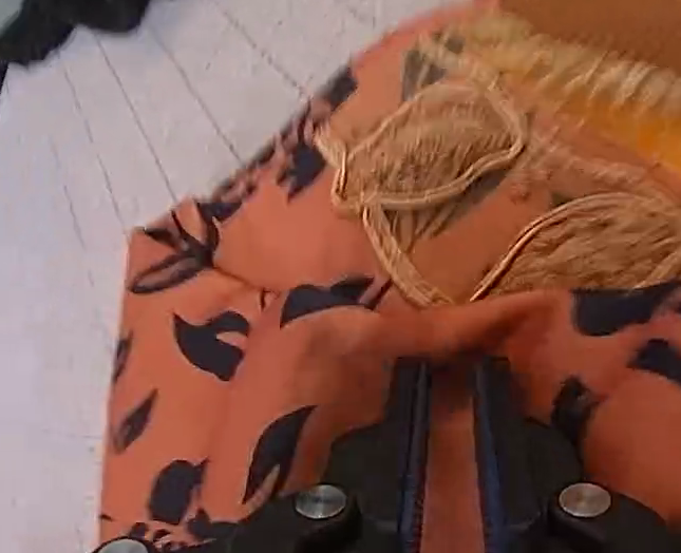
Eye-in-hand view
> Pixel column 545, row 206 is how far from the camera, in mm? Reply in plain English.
Pixel column 545, row 206 appears at a camera distance of 118 millimetres.
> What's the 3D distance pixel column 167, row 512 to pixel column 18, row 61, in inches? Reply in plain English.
The distance from pixel column 167, row 512 to pixel column 18, row 61 is 17.1 inches.
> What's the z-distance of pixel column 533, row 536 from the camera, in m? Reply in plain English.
Looking through the camera, pixel column 533, row 536 is about 0.072 metres away.
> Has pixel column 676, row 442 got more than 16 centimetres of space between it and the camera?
No
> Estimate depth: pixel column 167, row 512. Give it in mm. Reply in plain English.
Along the camera's viewing axis, pixel column 167, row 512 is 171 millimetres out.
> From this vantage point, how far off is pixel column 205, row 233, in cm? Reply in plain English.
The camera is separated from pixel column 205, row 233 by 19.4 centimetres.
